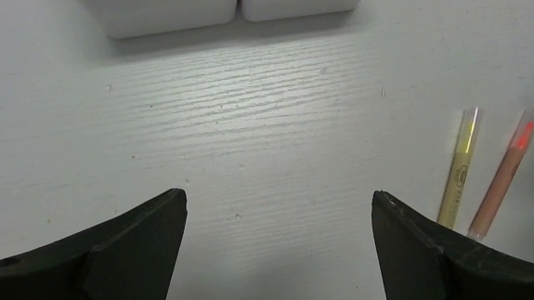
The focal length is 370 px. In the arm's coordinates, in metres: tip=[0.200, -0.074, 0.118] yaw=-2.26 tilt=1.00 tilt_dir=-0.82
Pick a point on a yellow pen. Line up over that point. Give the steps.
Yellow pen: pixel (471, 119)
Where the gripper would land: (252, 196)
Gap right in the image: about 0.171 m
Gap up in the image: about 0.061 m
Image right, in the arm's axes = (cos(yaw), sin(yaw)) = (cos(-2.26), sin(-2.26)) = (-0.636, -0.772)
Image up, in the arm's axes = (-sin(yaw), cos(yaw)) = (0.772, -0.636)
Move = gap right * image right + gap up * image up = 0.171 * (-0.636, -0.772) + 0.061 * (0.772, -0.636) = (-0.062, -0.171) m
Goal = tip + move = (0.200, -0.074) + (-0.062, -0.171) = (0.138, -0.245) m
Distance to move = sqrt((-0.062)^2 + (-0.171)^2) = 0.182 m
Lined up before moving (within 0.02 m)? 0.182 >= 0.02, so no
